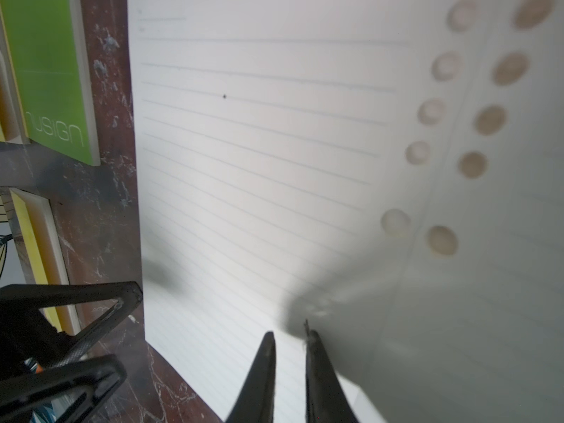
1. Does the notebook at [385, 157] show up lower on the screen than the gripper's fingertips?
No
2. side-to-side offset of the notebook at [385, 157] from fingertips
Right by 2.6cm
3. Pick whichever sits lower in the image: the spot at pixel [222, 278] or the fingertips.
The fingertips
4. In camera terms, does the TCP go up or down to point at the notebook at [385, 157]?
Up
